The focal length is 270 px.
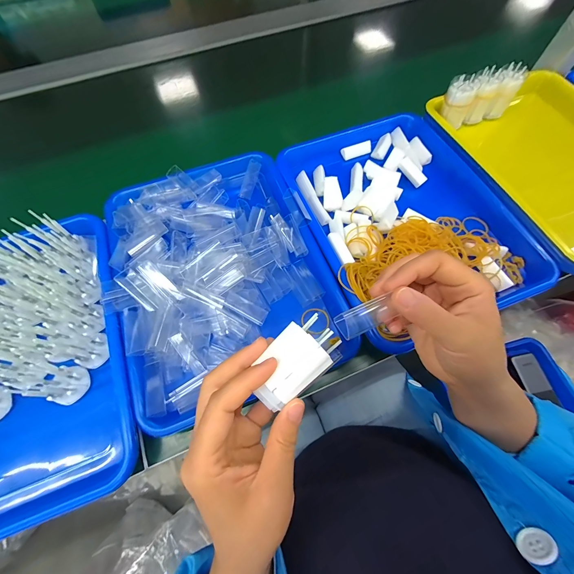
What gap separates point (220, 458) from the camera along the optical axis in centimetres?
16.6

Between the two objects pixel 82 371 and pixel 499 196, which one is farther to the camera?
pixel 499 196

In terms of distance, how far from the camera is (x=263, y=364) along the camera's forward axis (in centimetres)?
18.0

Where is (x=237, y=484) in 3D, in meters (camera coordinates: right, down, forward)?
(-0.030, 0.119, 0.164)

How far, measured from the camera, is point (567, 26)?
16.94 inches

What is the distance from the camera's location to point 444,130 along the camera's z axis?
40.5 cm

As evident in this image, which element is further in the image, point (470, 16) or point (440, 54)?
point (440, 54)

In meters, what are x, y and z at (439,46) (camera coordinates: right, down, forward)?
(0.529, -0.834, 0.941)

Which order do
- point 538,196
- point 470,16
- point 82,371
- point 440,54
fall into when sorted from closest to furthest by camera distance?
point 82,371 < point 538,196 < point 470,16 < point 440,54

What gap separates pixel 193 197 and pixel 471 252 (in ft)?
1.242

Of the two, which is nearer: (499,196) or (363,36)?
(499,196)

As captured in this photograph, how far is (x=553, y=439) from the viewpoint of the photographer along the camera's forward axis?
0.739 feet

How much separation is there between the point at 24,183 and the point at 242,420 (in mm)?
1705

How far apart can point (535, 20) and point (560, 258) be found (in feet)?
4.839

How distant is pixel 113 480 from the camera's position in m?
0.244

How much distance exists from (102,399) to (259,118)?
1382 mm

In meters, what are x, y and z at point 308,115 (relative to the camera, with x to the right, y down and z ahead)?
(0.092, -0.737, 1.171)

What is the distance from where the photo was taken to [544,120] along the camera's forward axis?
47.8 centimetres

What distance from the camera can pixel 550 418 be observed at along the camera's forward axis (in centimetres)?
23.8

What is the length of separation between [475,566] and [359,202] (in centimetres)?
36.7

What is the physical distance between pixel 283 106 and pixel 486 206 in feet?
3.731

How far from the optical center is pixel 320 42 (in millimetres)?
1110

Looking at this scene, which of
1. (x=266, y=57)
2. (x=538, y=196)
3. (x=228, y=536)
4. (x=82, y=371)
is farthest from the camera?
(x=266, y=57)
